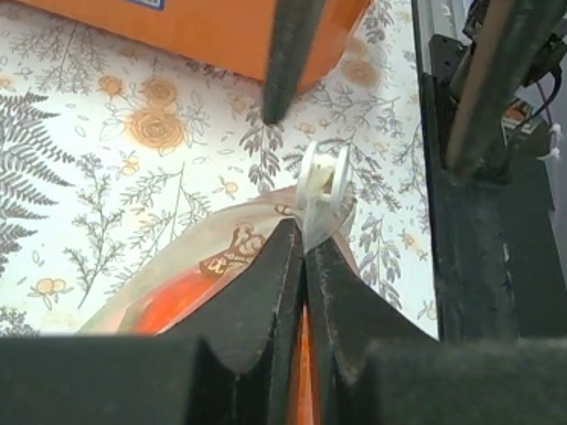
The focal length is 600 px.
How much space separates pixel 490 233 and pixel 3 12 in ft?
1.48

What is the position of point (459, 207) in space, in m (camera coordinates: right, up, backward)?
(0.154, 0.004, -0.517)

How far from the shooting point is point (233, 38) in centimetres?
46.7

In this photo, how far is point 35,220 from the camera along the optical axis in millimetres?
401

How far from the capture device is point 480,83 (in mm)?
122

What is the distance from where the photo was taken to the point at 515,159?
1.889ft

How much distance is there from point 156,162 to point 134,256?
8.3cm

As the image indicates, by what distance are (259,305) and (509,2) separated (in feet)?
0.26

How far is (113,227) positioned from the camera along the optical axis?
0.41 m

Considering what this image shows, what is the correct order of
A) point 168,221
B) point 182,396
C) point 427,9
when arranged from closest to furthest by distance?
point 182,396
point 168,221
point 427,9

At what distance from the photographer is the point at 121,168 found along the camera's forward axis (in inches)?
17.42

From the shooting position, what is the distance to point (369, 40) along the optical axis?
62.1 cm

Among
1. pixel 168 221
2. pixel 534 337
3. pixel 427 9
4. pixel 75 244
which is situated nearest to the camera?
pixel 75 244

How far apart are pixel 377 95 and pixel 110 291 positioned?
12.52 inches

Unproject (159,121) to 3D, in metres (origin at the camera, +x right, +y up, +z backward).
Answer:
(-0.099, 0.073, -0.477)

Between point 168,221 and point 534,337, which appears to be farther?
point 534,337

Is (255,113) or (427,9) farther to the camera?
(427,9)

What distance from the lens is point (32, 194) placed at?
41.1 cm

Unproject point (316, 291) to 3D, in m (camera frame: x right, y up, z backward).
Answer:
(0.005, -0.013, -0.100)

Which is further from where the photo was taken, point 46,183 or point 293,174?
point 293,174

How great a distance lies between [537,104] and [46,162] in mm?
491

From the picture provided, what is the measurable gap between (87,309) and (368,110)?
0.31 meters

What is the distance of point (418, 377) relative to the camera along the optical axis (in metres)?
0.03
